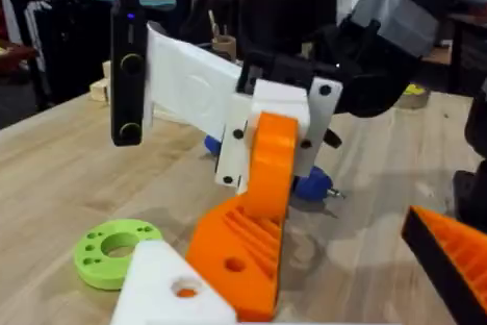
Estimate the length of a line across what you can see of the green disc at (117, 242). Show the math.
Physical size ≈ 8.4 cm
Endpoints: (85, 280), (137, 220)
Size in the image = √((137 − 85)² + (280 − 220)²) = 79 px
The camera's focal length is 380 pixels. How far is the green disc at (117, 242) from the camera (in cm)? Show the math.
Depth = focal length × physical size / size in the image = 380 × 8.4 / 79 = 40.4 cm
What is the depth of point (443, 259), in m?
0.141
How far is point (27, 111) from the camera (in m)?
2.782
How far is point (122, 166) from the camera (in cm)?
54.9
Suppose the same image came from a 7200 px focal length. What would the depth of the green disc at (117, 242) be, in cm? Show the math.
Depth = focal length × physical size / size in the image = 7200 × 8.4 / 79 = 765.6 cm
